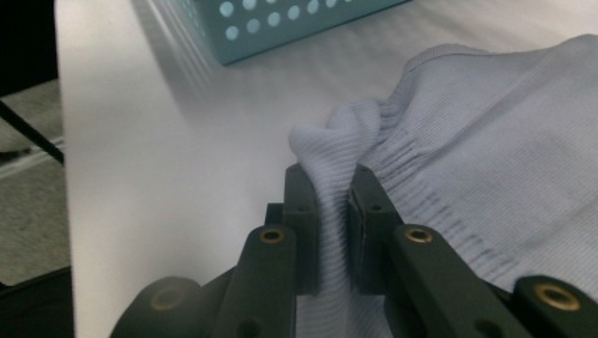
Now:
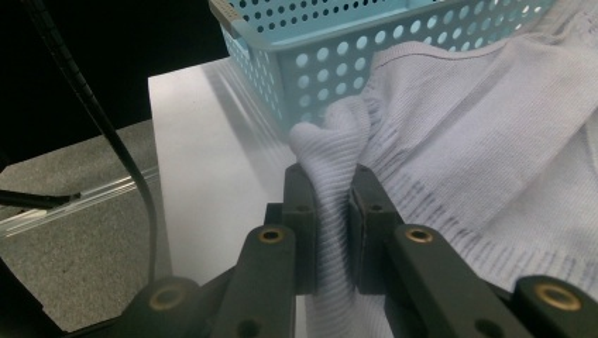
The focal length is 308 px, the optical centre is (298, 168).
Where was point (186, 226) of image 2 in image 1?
[90, 161]
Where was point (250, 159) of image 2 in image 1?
[170, 86]
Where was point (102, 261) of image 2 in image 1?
[62, 217]
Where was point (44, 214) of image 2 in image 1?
out of view
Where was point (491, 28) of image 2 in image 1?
out of view
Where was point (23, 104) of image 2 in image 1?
out of view
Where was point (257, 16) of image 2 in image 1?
out of view
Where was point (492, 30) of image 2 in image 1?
out of view
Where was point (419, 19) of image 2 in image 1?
out of view
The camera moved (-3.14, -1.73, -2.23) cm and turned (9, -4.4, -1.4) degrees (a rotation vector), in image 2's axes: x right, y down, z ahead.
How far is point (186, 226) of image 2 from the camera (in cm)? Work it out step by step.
In image 1: (90, 161)
Lens distortion: small
Without the rotation = (90, 161) rotated by (-9, 4.4, 1.4) degrees = (121, 204)
Shift in x = 121 - 186 = -65 px
Pixels from centre = 121 - 298 = -177 px
Depth = (focal length * move right - pixels from centre * move ahead) / shift = (308 * (-3.14) - (-177) * (-2.23)) / (-65) = (-967.12 - 394.71) / (-65) = -1361.83 / (-65) = 21.0 cm
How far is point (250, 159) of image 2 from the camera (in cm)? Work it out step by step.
In image 1: (170, 86)
Lens distortion: small
Without the rotation = (170, 86) rotated by (-9, 4.4, 1.4) degrees = (202, 135)
Shift in x = 202 - 250 = -48 px
Pixels from centre = 202 - 298 = -96 px
Depth = (focal length * move right - pixels from centre * move ahead) / shift = (308 * (-3.14) - (-96) * (-2.23)) / (-48) = (-967.12 - 214.08) / (-48) = -1181.2 / (-48) = 24.6 cm
